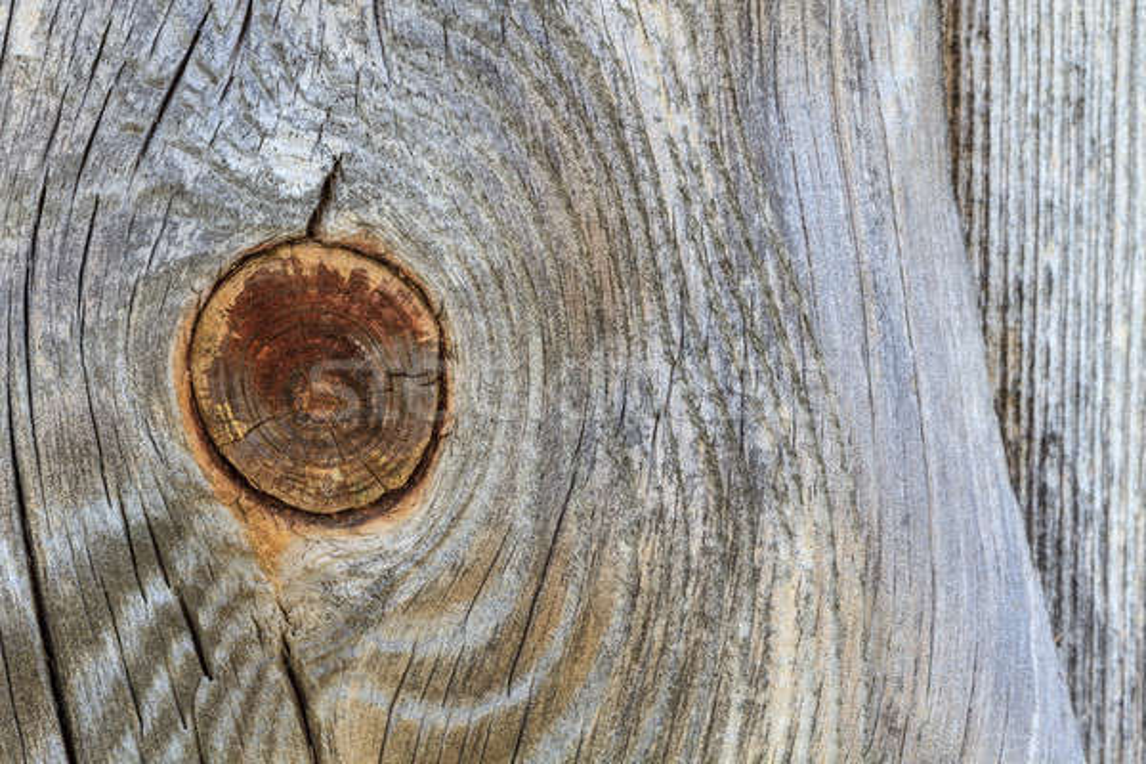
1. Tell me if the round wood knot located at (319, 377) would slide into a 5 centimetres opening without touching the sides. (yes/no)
yes
